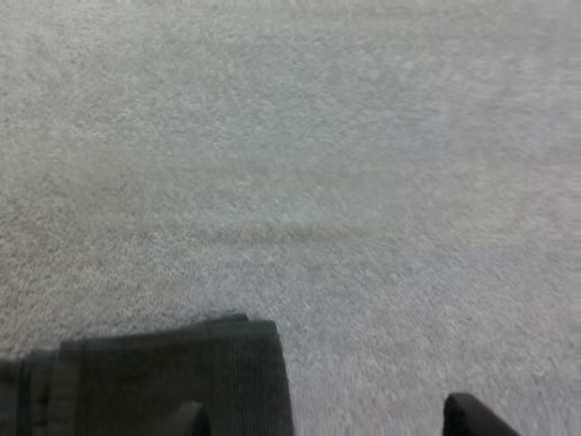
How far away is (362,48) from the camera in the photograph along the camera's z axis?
394 millimetres

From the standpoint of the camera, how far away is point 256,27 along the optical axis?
0.387m

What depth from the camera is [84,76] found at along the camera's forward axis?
359mm

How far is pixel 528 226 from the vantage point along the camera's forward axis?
0.374 meters

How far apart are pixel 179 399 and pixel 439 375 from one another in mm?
155

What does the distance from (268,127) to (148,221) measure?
99mm

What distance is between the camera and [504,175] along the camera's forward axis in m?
0.382

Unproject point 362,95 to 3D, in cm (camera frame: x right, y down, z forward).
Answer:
(4.2, -9.2, 38.4)

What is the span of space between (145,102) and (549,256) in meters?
0.284

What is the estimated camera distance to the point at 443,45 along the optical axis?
0.403 metres

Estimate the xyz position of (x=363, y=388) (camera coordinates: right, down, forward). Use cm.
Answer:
(3.7, 9.5, 32.9)

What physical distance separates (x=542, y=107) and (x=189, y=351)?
0.296 meters

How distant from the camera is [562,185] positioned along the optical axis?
386mm

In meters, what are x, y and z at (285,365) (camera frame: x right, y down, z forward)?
(-0.009, 0.080, 0.323)

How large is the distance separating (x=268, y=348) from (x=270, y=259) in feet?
0.182

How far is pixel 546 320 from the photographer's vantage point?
0.358 metres

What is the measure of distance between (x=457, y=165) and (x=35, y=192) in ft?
0.885

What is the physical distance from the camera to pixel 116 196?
0.340m
